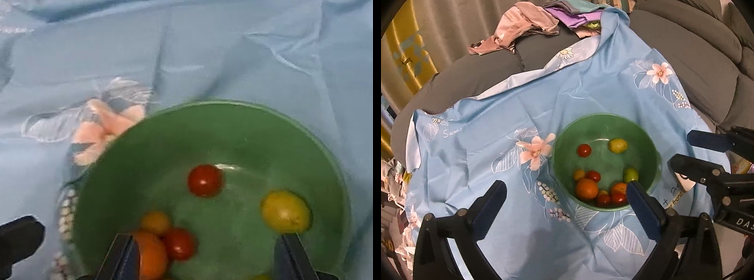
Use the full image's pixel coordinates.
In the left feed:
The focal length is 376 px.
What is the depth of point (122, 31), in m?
0.549
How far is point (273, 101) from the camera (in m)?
0.426
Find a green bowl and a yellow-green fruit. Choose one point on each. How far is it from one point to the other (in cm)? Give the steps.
Green bowl: at (211, 107), depth ≈ 32.7 cm
Yellow-green fruit: at (284, 210), depth ≈ 30.9 cm
Difference across the image ≈ 10.7 cm
Depth difference = 32.7 − 30.9 = 1.8 cm
Total distance = √(difference across the image² + depth difference²) = √(10.7² + 1.8²) = 10.9 cm
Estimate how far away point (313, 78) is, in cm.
44.5
